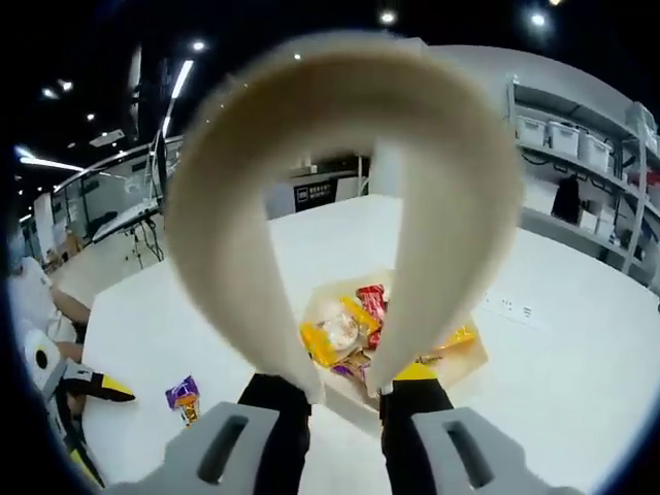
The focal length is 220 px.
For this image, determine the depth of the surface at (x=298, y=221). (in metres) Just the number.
0.671
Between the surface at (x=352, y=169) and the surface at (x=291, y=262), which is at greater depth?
surface at (x=352, y=169)
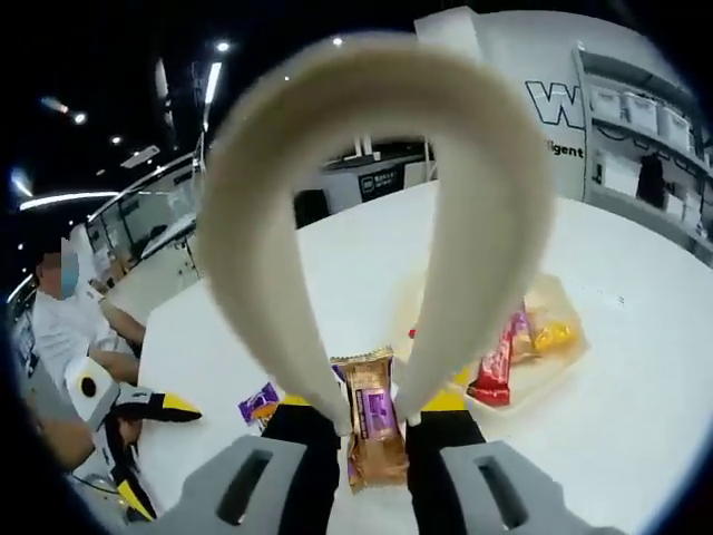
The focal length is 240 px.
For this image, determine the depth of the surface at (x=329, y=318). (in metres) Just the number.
0.296
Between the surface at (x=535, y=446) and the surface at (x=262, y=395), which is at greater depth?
surface at (x=262, y=395)
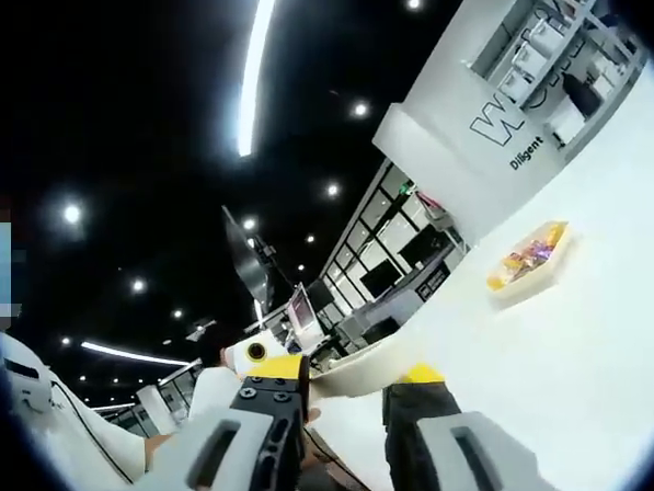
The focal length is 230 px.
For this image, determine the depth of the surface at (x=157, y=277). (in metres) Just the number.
2.910
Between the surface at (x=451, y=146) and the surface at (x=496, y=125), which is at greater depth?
surface at (x=451, y=146)
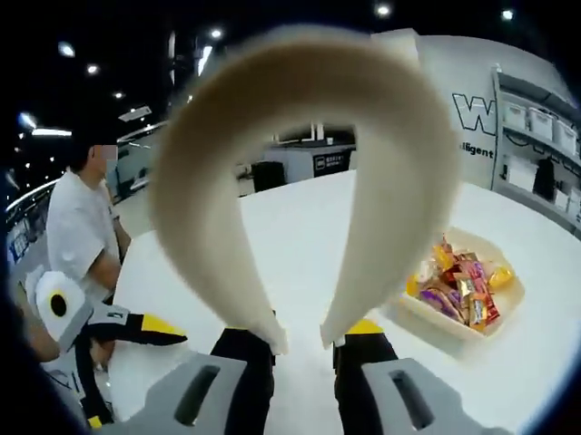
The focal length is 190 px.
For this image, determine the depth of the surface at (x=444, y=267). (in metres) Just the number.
0.171
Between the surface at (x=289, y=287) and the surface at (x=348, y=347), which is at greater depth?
surface at (x=289, y=287)
